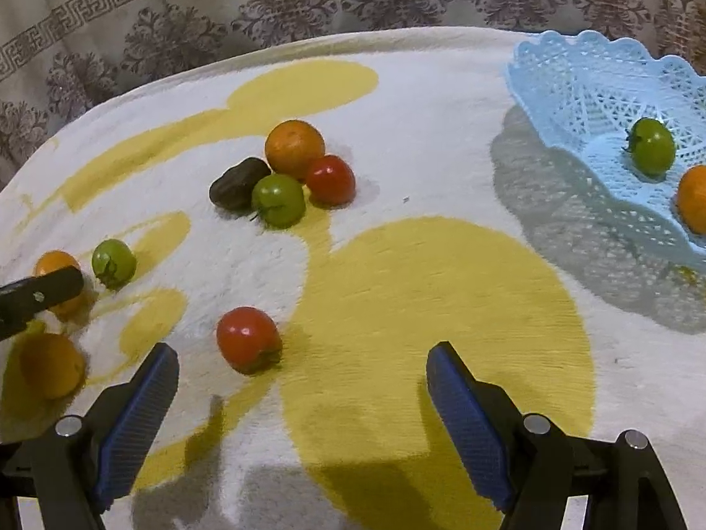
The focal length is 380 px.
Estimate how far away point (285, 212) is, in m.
0.209
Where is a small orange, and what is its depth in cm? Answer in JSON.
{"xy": [294, 143], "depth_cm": 22.5}
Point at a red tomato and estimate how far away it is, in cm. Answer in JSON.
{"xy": [249, 341], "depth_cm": 15.1}
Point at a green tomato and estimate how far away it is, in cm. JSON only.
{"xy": [112, 260], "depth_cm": 20.9}
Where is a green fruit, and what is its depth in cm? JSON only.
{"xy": [277, 196], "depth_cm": 20.6}
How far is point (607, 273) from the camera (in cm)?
13.3
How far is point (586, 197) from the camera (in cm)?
13.1
